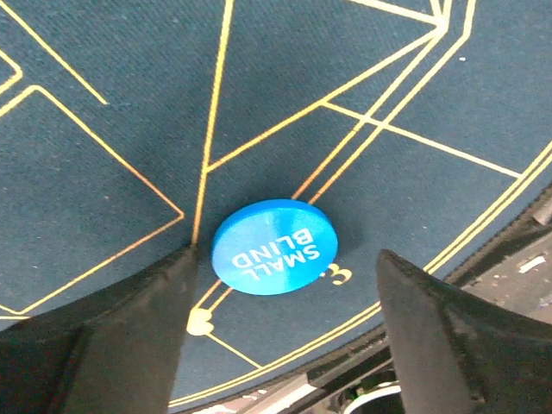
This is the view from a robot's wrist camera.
The true width of the blue button disc is 5 cm.
Seen from the camera, the blue button disc lies at a depth of 14 cm.
